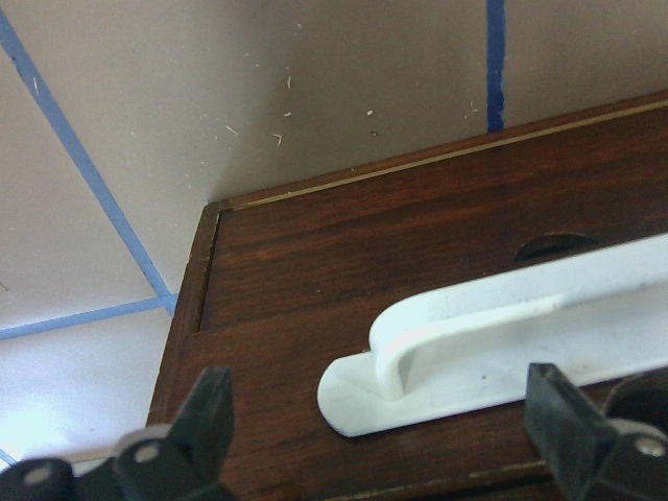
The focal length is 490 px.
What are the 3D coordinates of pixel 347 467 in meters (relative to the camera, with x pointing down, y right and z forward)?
(0.068, 0.001, 0.153)

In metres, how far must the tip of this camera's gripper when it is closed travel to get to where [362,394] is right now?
0.011

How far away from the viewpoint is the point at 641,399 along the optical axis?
0.481 ft

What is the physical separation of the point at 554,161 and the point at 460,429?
6.25 inches

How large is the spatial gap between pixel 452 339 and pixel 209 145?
7.30 inches

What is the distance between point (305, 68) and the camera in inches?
10.11

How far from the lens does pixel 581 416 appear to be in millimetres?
109

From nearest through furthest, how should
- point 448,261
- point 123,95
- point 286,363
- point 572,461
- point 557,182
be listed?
point 572,461 < point 286,363 < point 448,261 < point 557,182 < point 123,95

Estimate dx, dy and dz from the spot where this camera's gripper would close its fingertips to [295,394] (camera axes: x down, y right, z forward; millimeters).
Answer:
(14, -28, 19)

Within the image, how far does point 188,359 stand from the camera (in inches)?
8.09

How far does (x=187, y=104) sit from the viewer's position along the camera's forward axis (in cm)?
26.5

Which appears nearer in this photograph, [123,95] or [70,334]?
[123,95]

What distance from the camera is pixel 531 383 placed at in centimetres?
13.6

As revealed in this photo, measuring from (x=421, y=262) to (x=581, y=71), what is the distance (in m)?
0.152

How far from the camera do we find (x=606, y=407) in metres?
0.146

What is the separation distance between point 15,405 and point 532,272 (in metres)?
0.455

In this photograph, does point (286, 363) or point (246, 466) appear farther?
point (286, 363)

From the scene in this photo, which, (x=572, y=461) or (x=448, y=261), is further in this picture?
(x=448, y=261)

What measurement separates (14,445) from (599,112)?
556 mm

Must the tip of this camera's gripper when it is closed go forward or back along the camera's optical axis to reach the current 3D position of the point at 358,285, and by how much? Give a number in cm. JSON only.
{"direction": "forward", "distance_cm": 5.5}

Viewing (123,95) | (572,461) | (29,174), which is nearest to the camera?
(572,461)

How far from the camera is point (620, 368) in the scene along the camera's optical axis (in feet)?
0.487

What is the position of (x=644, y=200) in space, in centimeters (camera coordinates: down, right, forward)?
(-2.1, 13.3, 21.4)

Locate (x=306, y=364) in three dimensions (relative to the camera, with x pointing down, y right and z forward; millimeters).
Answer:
(44, -14, 187)

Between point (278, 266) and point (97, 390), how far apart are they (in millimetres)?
273

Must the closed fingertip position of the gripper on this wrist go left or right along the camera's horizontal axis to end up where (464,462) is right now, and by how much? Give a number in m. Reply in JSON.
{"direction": "right", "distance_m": 0.025}

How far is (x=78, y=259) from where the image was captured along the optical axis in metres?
0.326
